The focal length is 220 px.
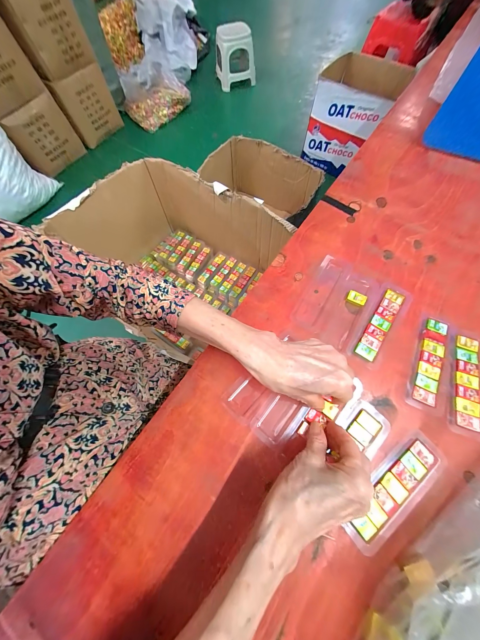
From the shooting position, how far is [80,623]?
0.210 meters

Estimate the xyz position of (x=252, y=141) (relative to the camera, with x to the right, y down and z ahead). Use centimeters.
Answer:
(6.5, -93.2, 112.4)

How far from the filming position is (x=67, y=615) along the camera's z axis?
0.702ft

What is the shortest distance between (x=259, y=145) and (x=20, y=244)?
1.310 metres

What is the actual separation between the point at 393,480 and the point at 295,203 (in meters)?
1.362

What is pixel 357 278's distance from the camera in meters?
0.344

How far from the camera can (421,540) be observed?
22.2 centimetres

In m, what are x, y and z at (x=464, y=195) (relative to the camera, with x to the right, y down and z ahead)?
(0.436, -0.242, 0.419)

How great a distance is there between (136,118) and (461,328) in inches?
95.43

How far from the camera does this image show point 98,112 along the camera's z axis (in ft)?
5.058

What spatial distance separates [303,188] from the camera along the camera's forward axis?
3.887 ft

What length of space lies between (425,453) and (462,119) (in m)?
0.604

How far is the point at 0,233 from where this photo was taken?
0.173m

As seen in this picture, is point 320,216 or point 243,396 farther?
point 320,216

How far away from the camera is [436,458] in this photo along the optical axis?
24.5cm

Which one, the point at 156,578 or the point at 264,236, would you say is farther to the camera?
the point at 264,236

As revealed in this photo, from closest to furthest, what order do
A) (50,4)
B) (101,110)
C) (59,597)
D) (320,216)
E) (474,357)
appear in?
(59,597)
(474,357)
(320,216)
(50,4)
(101,110)

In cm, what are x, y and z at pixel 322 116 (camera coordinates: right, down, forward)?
(51.6, -128.0, 135.1)

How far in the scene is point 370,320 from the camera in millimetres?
311

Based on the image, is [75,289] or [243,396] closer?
[75,289]

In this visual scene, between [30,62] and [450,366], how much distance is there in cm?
220.5

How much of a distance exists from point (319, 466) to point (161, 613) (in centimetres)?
22.2

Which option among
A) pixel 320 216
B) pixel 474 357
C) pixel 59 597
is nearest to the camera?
pixel 59 597
